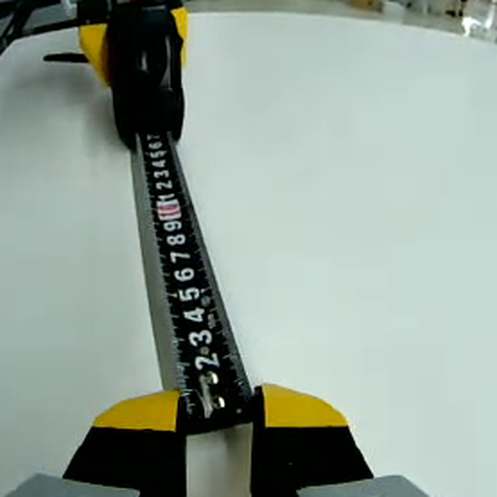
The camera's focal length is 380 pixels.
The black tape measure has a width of 2.7cm.
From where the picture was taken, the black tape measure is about 12.2cm away.
